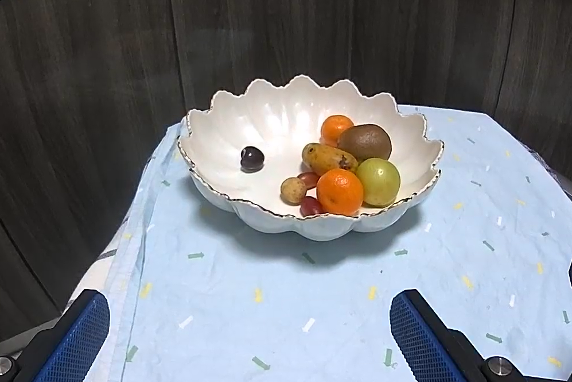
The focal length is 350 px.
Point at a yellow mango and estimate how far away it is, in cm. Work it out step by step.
Pixel: (327, 158)
Opposite edges: (302, 159), (355, 159)
Apparent span = 355 - 302 = 53 px
Actual span ≈ 5.7 cm
Distance from the camera = focal length * actual span / apparent span = 350 * 5.7 / 53 = 37.6 cm
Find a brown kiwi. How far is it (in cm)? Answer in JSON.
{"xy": [365, 142], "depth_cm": 37.4}
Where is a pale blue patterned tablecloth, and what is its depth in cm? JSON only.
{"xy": [282, 348], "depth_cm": 24.2}
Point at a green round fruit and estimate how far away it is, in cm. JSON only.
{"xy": [378, 181], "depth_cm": 32.8}
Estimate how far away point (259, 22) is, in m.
0.621
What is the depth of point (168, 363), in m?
0.233
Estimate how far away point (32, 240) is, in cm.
57.1
